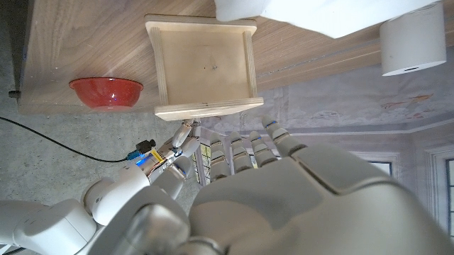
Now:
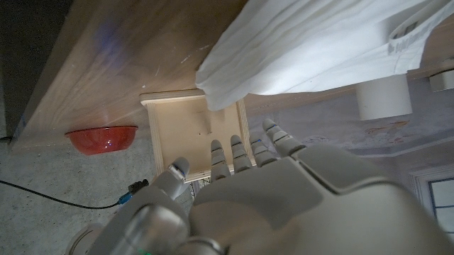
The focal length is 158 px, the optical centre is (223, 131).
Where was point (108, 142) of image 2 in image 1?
[113, 95]
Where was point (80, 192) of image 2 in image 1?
[87, 157]
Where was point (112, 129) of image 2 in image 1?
[116, 81]
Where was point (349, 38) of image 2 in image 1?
out of view
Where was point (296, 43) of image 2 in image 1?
out of view
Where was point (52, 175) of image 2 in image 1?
[60, 138]
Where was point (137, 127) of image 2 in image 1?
[142, 86]
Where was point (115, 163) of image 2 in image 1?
[122, 133]
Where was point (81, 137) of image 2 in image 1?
[85, 86]
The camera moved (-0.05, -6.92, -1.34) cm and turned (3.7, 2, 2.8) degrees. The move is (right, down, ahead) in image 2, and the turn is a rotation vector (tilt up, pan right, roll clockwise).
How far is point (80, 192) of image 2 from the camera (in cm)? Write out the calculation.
In image 1: (87, 157)
Lens distortion: small, but non-square pixels can throw off triangulation
Estimated depth ≈ 77.8 cm
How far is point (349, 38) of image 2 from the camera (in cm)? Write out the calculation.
In image 1: out of view, so can't triangulate
Estimated depth ≈ 11.9 cm
